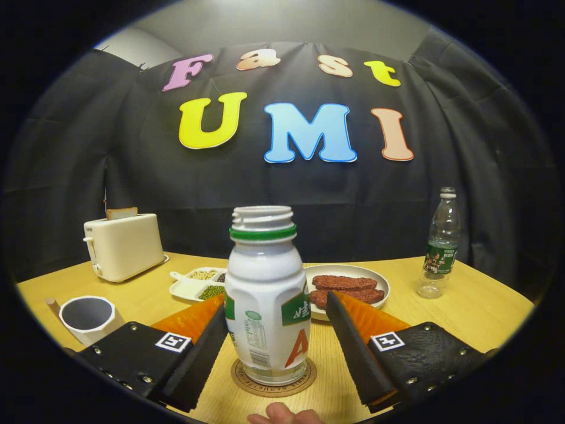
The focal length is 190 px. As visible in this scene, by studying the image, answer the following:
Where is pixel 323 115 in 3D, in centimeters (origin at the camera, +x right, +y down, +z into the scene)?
(16.6, -45.4, 68.8)

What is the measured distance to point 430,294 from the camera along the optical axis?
0.795 ft

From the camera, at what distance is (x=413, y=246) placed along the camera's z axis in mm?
666

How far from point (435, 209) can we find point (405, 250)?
24.5cm

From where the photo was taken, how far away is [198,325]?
8.6cm

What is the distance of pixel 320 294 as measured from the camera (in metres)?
0.286

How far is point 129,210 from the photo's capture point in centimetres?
45.5

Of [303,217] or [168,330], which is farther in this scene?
[303,217]

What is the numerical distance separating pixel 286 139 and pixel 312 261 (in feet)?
1.772

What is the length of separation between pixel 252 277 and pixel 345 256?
668mm

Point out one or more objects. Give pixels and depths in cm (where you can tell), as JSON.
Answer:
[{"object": "clear bottle", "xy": [439, 244]}, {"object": "white bottle", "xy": [268, 294], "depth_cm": 9.1}, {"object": "divided dish", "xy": [190, 286], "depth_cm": 32.2}, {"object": "cup", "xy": [86, 316]}, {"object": "desk", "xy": [467, 305]}, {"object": "round coaster", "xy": [276, 391]}]

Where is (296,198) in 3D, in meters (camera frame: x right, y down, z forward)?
(0.050, -0.058, 0.700)

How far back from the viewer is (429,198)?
0.653 m

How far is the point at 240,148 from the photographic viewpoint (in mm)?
711

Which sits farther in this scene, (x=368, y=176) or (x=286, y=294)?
(x=368, y=176)

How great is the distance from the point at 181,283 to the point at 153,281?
0.095 meters

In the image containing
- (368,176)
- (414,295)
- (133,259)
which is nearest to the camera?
(414,295)

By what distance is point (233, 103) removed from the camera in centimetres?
71.0
